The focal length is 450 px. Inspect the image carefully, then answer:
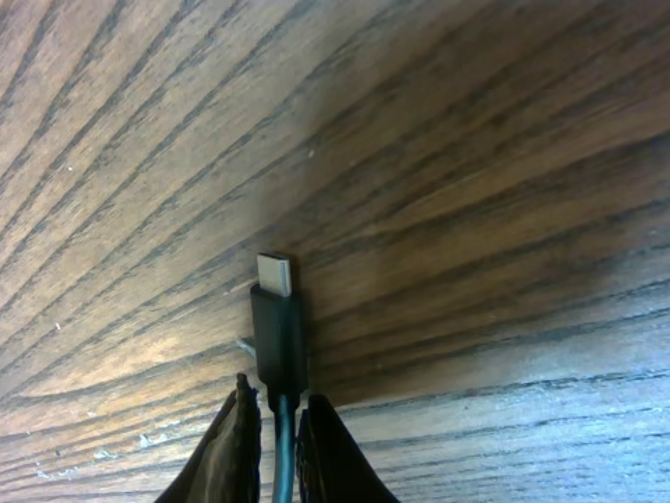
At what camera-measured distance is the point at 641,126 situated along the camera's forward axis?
65mm

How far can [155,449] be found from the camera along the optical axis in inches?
5.09

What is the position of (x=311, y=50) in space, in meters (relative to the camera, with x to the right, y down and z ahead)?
(-0.004, -0.032, 0.072)

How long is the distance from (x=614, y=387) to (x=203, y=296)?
0.080 meters

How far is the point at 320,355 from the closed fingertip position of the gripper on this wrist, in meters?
0.014

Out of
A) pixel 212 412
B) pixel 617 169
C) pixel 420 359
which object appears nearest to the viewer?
pixel 617 169

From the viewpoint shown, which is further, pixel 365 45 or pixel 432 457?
pixel 432 457

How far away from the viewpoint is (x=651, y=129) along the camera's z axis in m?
0.065

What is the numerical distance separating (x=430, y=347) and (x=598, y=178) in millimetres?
40

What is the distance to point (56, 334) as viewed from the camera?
0.402 feet

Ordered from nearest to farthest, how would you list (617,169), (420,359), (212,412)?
1. (617,169)
2. (420,359)
3. (212,412)

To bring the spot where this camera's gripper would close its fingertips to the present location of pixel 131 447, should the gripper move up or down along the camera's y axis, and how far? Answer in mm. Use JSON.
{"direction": "down", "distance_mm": 26}

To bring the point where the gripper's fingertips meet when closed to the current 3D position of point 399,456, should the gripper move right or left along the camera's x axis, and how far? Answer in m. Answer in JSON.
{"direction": "right", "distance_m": 0.024}

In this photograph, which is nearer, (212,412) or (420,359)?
(420,359)

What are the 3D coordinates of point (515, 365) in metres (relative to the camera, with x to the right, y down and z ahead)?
(0.032, 0.020, 0.084)

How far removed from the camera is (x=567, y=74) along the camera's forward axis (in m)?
0.065

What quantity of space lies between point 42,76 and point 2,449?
0.151 m

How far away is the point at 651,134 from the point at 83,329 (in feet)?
0.422

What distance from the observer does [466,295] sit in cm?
8.2

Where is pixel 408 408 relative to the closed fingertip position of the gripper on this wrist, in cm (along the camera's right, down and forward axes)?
(2.5, -0.2, 0.1)

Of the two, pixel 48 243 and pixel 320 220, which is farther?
pixel 48 243

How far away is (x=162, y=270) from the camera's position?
10.0 centimetres

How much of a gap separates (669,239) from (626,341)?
0.71 inches

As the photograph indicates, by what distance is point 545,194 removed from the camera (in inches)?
2.82

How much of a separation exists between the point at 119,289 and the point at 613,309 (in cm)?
10.2

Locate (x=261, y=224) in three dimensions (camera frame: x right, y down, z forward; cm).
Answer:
(-1.4, -0.5, 8.8)

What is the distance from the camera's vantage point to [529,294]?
0.078 meters
